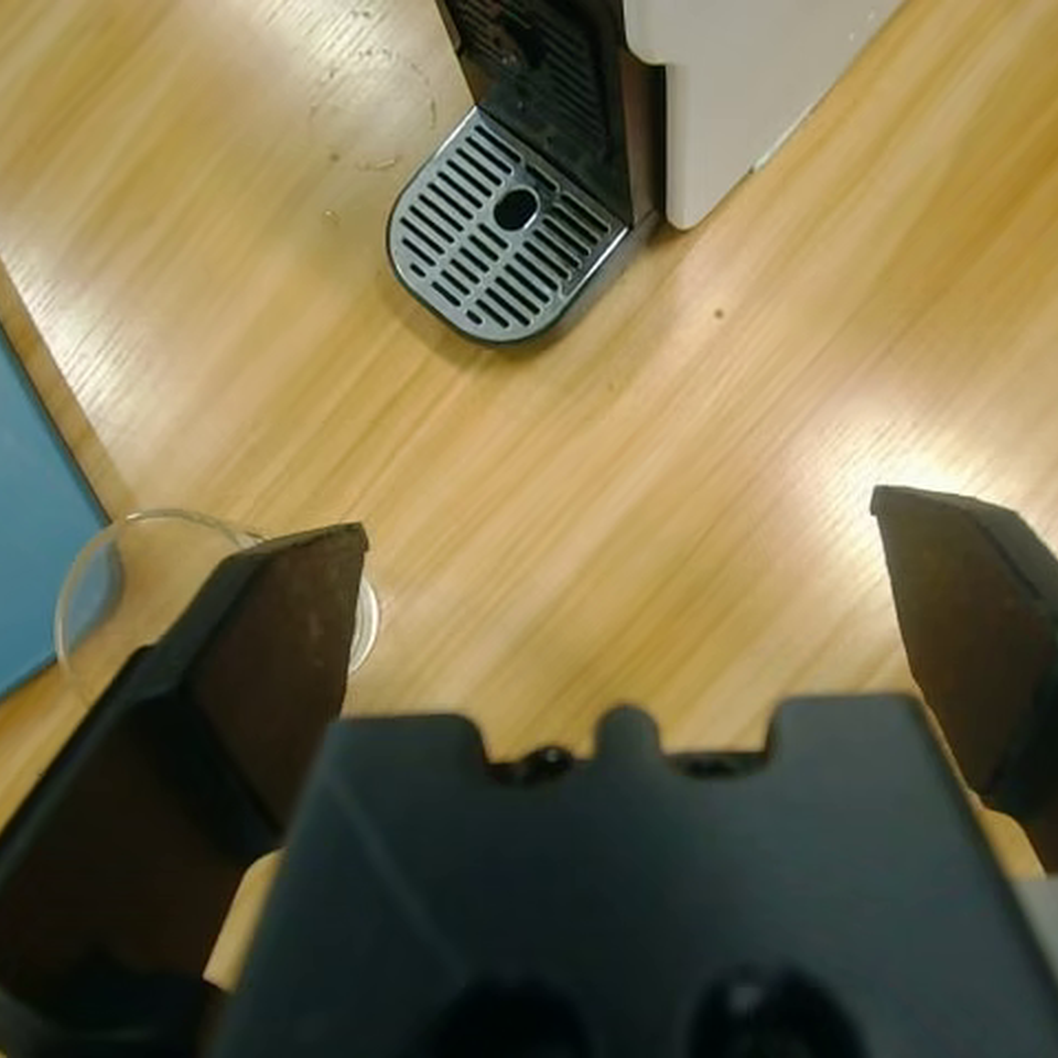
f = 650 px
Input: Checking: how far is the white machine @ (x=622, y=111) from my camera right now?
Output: 19.6 centimeters
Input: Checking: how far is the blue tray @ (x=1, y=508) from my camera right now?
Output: 29.5 centimeters
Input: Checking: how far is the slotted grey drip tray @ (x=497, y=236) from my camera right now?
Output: 26.3 centimeters
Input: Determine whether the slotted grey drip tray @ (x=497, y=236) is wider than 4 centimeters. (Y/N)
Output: Y
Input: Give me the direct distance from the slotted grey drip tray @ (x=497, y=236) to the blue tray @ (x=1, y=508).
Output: 25.9 centimeters
